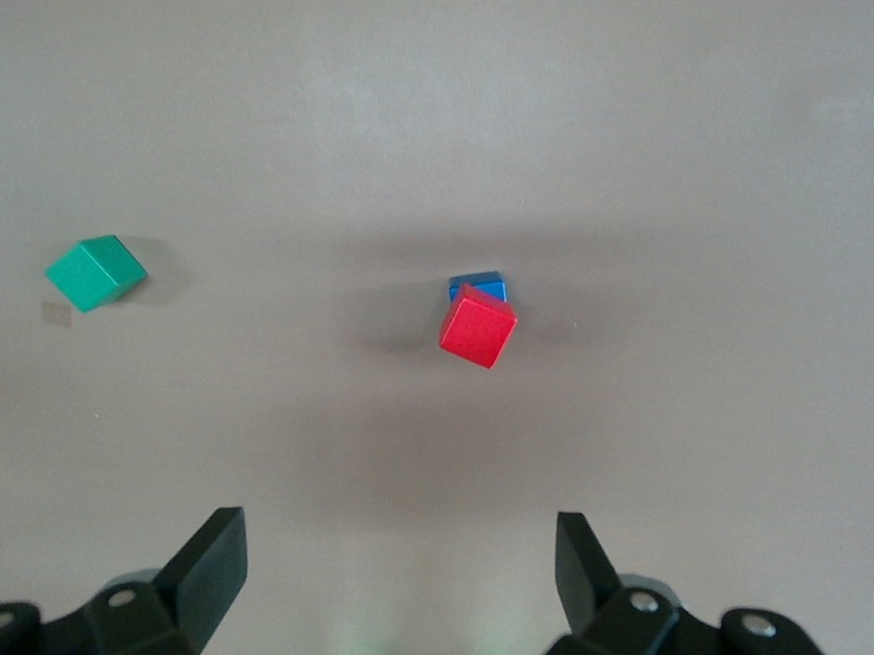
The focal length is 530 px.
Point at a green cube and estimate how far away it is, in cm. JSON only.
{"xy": [99, 272], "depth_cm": 47.2}
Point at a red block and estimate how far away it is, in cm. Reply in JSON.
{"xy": [481, 321], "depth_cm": 42.6}
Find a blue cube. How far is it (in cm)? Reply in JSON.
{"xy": [489, 283], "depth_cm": 47.5}
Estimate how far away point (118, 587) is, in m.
0.11
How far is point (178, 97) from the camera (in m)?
0.47
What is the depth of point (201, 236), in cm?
50.9
